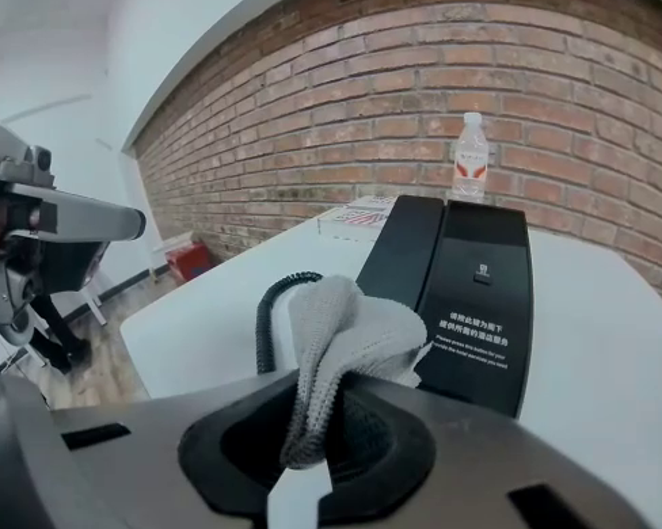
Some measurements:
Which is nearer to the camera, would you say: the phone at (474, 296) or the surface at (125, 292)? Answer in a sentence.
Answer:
The phone at (474, 296) is in front.
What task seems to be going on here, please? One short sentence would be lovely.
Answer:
A gripper seems to be picking up or wiping with a light-coloured cloth at a white table.
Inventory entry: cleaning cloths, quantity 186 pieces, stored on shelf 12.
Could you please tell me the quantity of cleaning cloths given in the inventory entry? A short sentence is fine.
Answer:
The inventory entry gives a quantity of 186 pieces.
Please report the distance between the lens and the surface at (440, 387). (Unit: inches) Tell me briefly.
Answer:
3.6 inches.
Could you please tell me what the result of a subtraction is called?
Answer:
The difference
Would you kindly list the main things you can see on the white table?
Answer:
A black telephone, a knitted cloth, a plastic bottle and a flat box
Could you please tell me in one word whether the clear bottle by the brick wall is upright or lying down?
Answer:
Upright
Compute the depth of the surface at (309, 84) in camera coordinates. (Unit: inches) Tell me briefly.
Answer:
19.5 inches from the camera.
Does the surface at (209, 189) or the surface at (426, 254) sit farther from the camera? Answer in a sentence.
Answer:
The surface at (209, 189), it's more distant.
